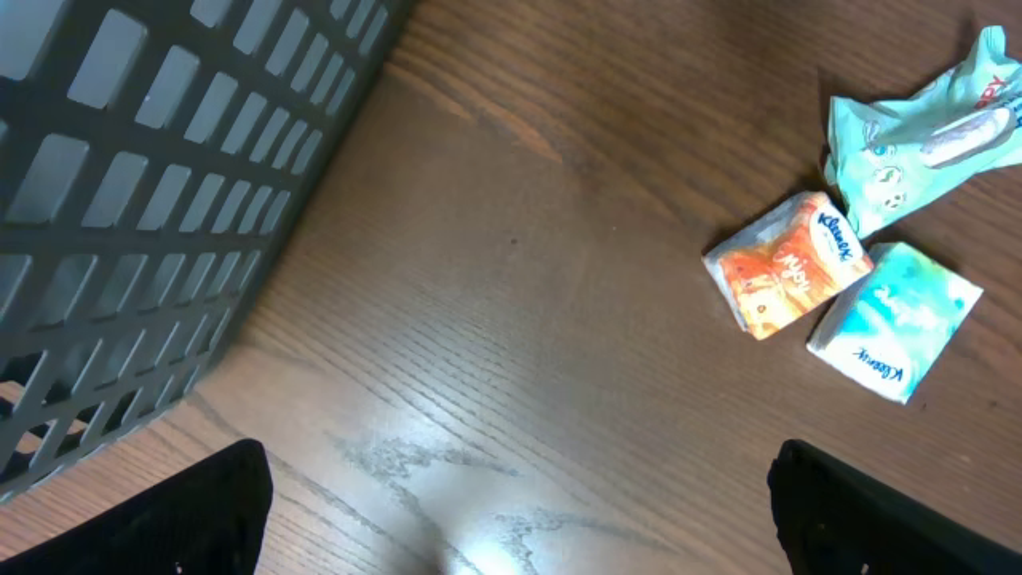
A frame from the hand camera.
Input: Looking at the picture, what's the actual width of the teal Kleenex pack at 891,320 (mm)? Roughly is fine. Reply in plain English.
Output: Side to side, the width of the teal Kleenex pack at 891,320 is about 54 mm.
Input: Is the breadth of the orange packet smaller than 200 mm? Write 1 for yes and 0 for no.
Output: 1
